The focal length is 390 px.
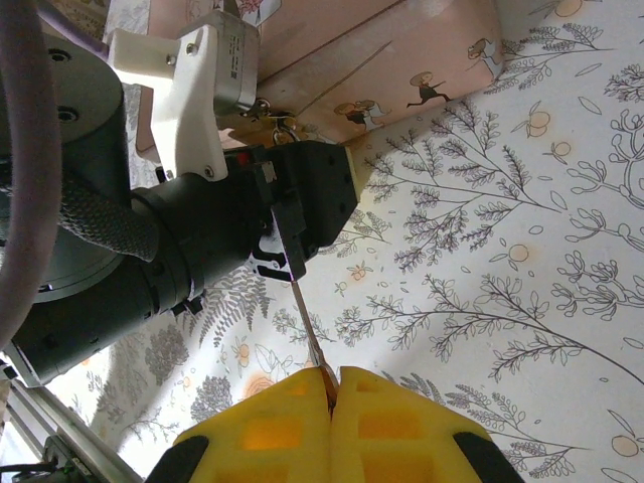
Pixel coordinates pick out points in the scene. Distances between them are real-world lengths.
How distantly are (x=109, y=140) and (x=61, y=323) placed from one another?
76 mm

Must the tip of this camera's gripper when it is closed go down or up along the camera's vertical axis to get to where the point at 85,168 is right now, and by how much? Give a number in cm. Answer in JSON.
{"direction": "up", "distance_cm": 5.4}

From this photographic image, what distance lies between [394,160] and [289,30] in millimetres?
98

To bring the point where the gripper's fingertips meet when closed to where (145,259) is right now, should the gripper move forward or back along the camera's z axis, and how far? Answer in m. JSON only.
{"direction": "forward", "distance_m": 0.052}

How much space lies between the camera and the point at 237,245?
0.196 m

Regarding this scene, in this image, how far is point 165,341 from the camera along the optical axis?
379mm

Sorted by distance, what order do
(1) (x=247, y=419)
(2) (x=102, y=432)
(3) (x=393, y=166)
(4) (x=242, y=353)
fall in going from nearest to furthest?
(1) (x=247, y=419), (3) (x=393, y=166), (4) (x=242, y=353), (2) (x=102, y=432)

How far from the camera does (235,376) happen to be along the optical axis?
0.309 metres

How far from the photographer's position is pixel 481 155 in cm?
21.6

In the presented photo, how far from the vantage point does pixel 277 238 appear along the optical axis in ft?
0.616

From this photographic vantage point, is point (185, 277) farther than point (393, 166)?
No

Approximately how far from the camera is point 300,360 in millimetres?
272

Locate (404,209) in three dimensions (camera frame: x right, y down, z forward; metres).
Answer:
(0.048, -0.019, 0.240)

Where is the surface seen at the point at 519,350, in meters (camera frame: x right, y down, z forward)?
(0.094, 0.053, 0.188)

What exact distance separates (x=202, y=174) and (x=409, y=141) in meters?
0.129

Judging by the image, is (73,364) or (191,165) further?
(191,165)

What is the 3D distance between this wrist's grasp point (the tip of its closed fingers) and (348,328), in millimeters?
160

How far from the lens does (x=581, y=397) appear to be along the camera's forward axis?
0.170 meters

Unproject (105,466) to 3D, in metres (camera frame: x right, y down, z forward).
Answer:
(-0.235, 0.240, 0.415)

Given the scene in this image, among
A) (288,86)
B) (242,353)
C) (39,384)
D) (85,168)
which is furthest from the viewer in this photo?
(242,353)

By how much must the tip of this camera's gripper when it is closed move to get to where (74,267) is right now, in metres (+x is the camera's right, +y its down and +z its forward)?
(-0.079, -0.028, 0.028)

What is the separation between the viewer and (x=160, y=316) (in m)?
0.391

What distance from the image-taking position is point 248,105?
0.193 meters

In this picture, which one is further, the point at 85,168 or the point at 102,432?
the point at 102,432

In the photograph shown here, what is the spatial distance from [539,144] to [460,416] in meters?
0.175

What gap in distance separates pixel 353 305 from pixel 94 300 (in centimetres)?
15.0

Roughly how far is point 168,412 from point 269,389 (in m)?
0.332
